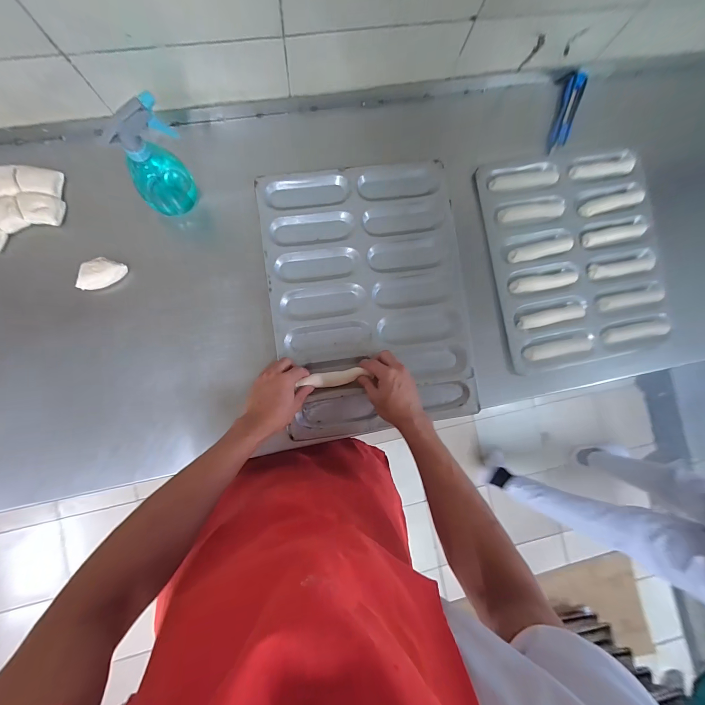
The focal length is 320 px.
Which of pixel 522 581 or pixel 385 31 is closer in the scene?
pixel 522 581

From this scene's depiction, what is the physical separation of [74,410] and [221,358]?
250 mm

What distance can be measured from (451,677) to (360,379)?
0.386 meters

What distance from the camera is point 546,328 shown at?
2.006ft

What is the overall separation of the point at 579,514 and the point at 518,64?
128.0 cm

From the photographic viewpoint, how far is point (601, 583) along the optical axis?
143.3cm

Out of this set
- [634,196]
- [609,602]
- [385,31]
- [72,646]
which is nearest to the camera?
[72,646]

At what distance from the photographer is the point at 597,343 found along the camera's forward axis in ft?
1.997

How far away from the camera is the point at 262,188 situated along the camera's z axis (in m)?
0.566

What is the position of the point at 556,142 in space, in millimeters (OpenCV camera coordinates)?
(404, -416, 626)

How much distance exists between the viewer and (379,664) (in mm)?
159

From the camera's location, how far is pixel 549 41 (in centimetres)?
55.8

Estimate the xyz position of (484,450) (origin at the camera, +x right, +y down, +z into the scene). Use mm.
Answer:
(585, 434, 1404)

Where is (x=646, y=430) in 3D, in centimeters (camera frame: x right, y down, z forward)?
(133.9, 35.4, 143.9)

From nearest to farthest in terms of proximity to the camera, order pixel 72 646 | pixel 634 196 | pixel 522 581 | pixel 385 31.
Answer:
pixel 72 646 < pixel 522 581 < pixel 385 31 < pixel 634 196

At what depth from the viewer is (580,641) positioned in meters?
0.241

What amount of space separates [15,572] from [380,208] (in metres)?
1.796

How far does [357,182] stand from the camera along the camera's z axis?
1.874 ft

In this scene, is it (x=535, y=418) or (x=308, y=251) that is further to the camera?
(x=535, y=418)

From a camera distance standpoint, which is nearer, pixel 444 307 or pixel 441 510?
pixel 441 510

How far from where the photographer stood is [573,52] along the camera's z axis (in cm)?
59.2

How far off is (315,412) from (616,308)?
599 millimetres

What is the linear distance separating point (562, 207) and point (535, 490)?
102.1 cm
